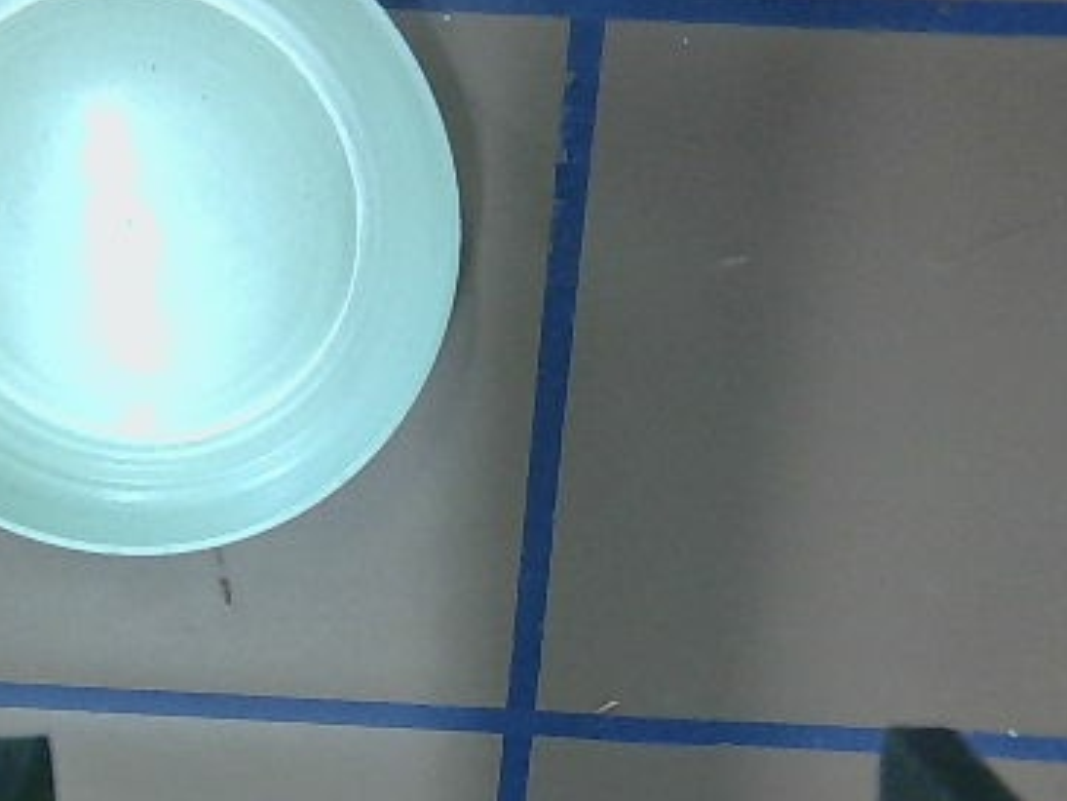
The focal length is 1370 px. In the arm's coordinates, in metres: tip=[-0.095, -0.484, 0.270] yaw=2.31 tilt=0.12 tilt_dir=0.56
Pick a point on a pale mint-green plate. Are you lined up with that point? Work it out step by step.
Pale mint-green plate: pixel (118, 194)
Going straight down, the gripper lands at: (441, 286)
Gap right in the image ≈ -0.095 m
Gap up in the image ≈ 0.026 m
Image right, in the arm's axes = (cos(yaw), sin(yaw)) = (cos(2.31), sin(2.31)) = (-0.674, 0.739)
Image up, in the arm's axes = (-sin(yaw), cos(yaw)) = (-0.739, -0.674)
Move = gap right · image right + gap up · image up = -0.095 · (-0.674, 0.739) + 0.026 · (-0.739, -0.674) = (0.045, -0.088) m
Target = tip + move = (-0.095, -0.484) + (0.045, -0.088) = (-0.050, -0.572) m
Distance to move = √(0.045² + (-0.088)²) = 0.099 m
Lined up (within 0.02 m)? 0.099 ≥ 0.02, so no
